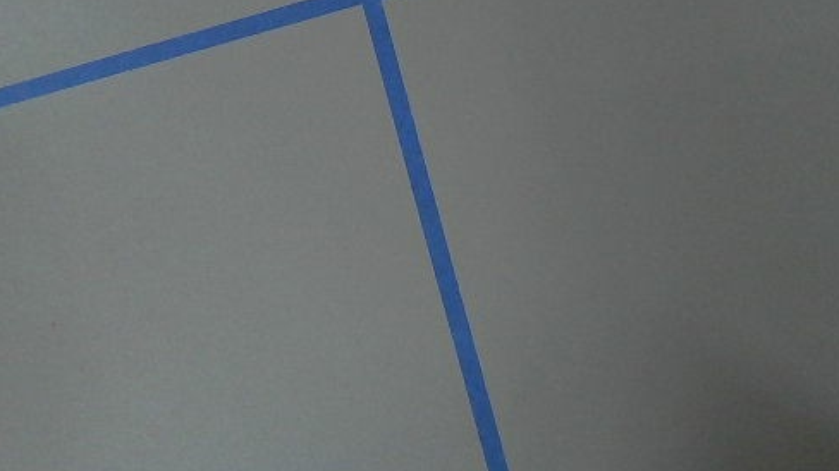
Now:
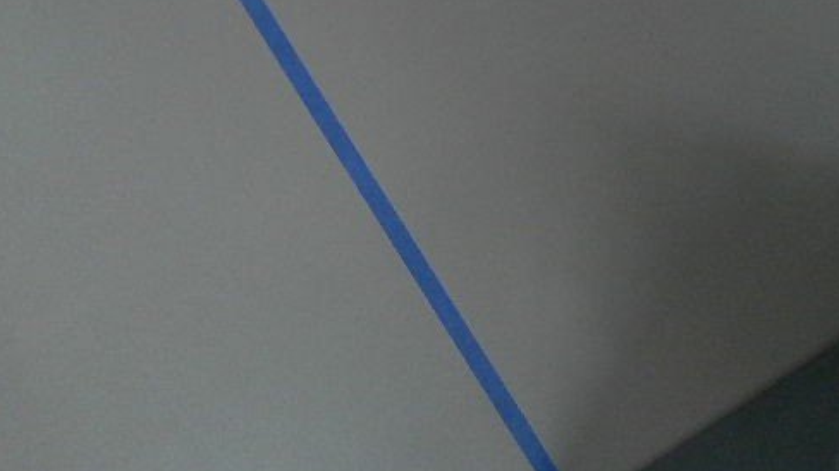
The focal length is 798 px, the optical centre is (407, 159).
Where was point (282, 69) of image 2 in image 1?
[420, 225]
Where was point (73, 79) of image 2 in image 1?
[226, 175]
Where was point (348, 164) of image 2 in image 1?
[455, 332]
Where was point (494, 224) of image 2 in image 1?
[577, 432]
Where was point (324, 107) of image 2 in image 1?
[448, 272]
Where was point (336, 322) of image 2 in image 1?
out of view
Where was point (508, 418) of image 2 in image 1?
out of view
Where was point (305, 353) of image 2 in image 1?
out of view
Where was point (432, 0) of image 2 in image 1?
[580, 203]
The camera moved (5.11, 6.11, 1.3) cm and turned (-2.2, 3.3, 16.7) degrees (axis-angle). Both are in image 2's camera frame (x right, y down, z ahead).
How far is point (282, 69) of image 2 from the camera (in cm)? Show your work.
Same point in image 1: (420, 225)
Lens distortion: small
Without the rotation = (420, 225) rotated by (2.2, -3.3, -16.7) degrees = (389, 195)
Parallax in y = 195 - 69 = 126 px
Pixels from centre = 195 - 159 = 36 px
Depth = (focal length × move down - pixels from centre × move ahead) / parallax = (798 × 6.11 - 36 × 1.3) / 126 = (4875.78 - 46.8) / 126 = 4828.98 / 126 = 38.3 cm
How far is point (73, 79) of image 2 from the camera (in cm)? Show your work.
Same point in image 1: (226, 175)
Lens distortion: small
Without the rotation = (226, 175) rotated by (2.2, -3.3, -16.7) degrees = (186, 204)
Parallax in y = 204 - 79 = 125 px
Pixels from centre = 204 - 159 = 45 px
Depth = (focal length × move down - pixels from centre × move ahead) / parallax = (798 × 6.11 - 45 × 1.3) / 125 = (4875.78 - 58.5) / 125 = 4817.28 / 125 = 38.5 cm
